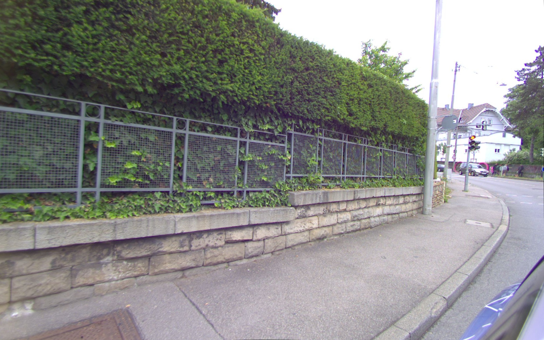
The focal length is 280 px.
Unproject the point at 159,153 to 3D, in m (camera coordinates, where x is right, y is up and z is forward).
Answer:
(-1.23, 0.15, 3.17)

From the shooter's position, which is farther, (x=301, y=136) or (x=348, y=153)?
(x=348, y=153)

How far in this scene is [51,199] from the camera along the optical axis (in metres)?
2.54

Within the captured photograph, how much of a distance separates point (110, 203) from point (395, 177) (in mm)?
6498

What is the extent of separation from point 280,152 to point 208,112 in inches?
48.3

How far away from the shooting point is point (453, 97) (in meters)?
24.3

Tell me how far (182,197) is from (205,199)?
0.33 m

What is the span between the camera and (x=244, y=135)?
3.92 m

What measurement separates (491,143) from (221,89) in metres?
62.4

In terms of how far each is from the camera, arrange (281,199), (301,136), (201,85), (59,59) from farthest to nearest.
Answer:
(301,136) → (281,199) → (201,85) → (59,59)

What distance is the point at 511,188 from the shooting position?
19.1 m

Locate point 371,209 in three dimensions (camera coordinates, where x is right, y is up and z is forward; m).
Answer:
(2.16, -0.87, 5.90)

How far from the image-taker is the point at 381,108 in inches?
241

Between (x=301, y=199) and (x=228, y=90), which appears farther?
(x=301, y=199)

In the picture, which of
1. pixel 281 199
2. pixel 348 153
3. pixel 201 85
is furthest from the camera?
pixel 348 153

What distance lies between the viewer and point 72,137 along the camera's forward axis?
2692 mm

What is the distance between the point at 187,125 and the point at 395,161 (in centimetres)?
576

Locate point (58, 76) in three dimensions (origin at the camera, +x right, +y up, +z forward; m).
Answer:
(-1.93, 0.80, 2.58)

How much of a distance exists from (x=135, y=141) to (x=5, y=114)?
1.02m

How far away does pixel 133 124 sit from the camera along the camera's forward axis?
9.43 feet

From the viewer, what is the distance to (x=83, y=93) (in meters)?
2.75

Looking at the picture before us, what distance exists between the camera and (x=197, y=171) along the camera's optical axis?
3.42 meters

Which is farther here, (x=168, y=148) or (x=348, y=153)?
(x=348, y=153)
